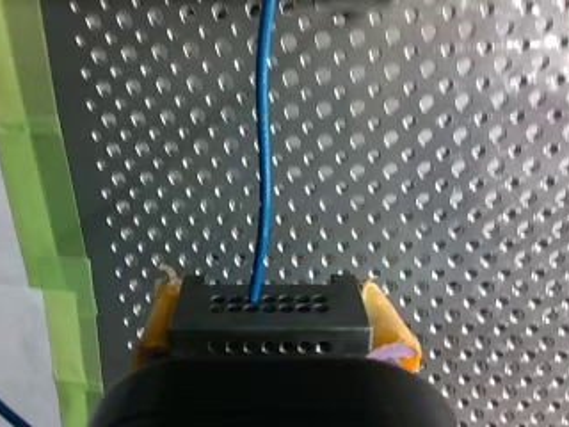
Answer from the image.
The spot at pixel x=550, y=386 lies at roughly three hundred sixty-eight millimetres from the camera.
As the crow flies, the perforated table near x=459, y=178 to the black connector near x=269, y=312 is two hundred fifty-one millimetres.
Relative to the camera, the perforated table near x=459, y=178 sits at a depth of three hundred thirty-two millimetres.
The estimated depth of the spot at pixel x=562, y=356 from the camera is three hundred sixty-three millimetres.
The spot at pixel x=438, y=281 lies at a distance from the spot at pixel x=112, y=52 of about two hundred fifty-four millimetres.
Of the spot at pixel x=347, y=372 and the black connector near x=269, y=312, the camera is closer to the spot at pixel x=347, y=372.
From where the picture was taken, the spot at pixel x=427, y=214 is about three hundred forty-one millimetres away.
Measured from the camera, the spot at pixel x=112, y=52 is three hundred thirty-three millimetres away.
